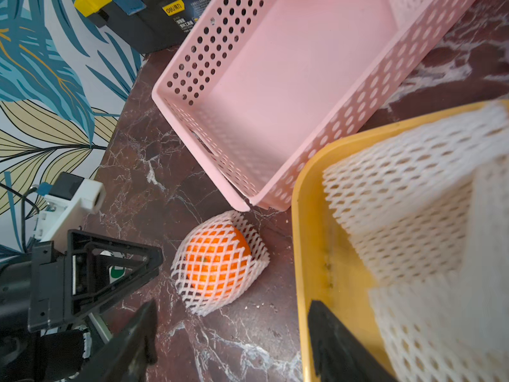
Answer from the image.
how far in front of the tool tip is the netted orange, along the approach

9.4 cm

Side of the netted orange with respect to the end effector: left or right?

left

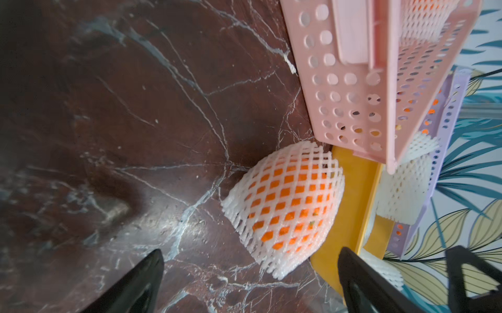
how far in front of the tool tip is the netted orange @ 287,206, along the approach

2.9 cm

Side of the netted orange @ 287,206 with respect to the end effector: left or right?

right

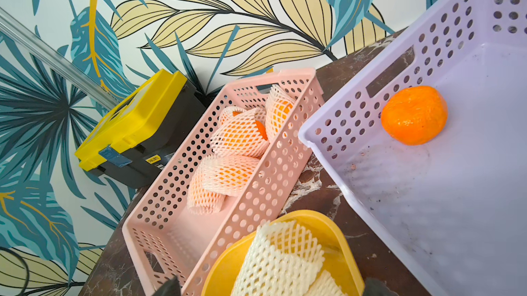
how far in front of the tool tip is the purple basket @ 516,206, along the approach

9.2 cm

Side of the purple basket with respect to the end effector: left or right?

right

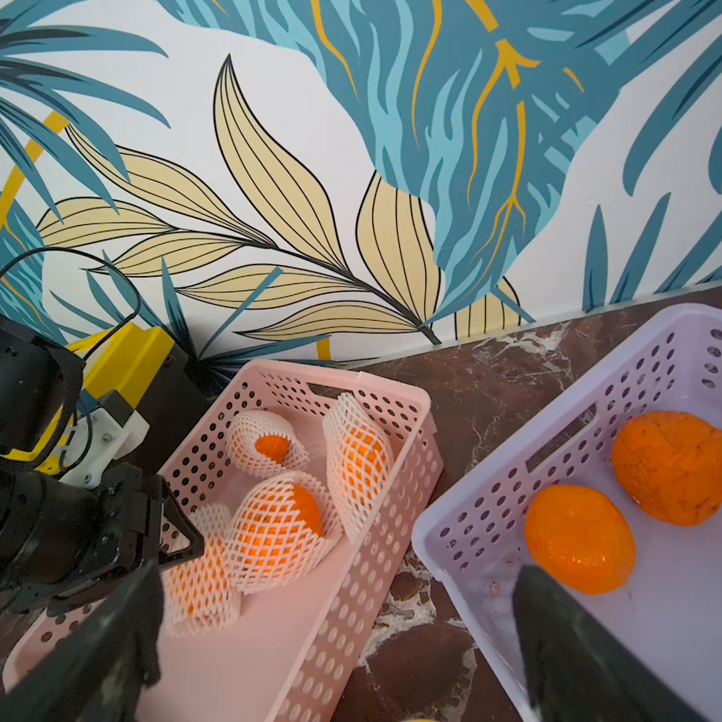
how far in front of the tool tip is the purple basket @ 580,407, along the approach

17.3 cm

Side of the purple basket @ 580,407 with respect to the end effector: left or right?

right

